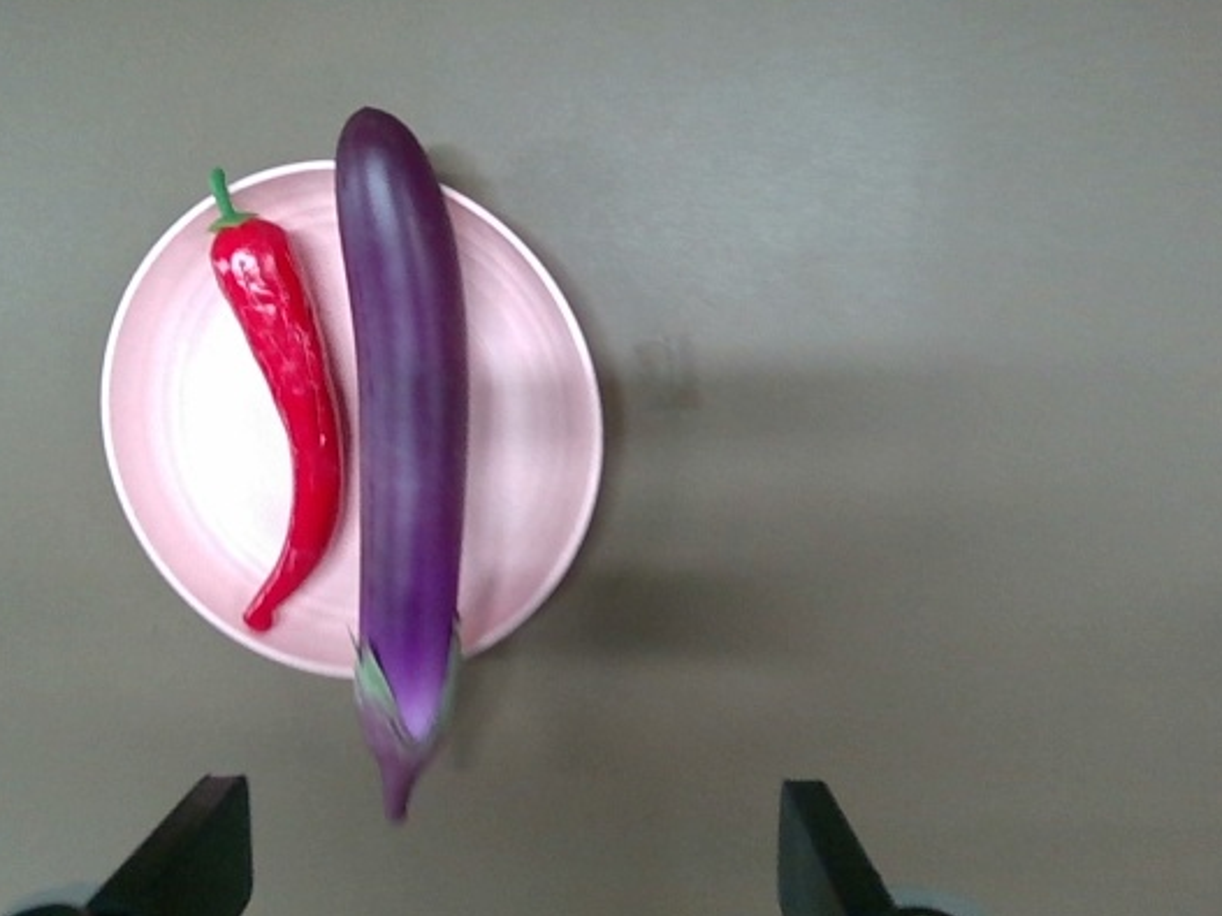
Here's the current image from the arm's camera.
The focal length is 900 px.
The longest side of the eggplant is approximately 9 inches.
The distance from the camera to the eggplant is 12 inches.
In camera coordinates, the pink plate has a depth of 14 inches.
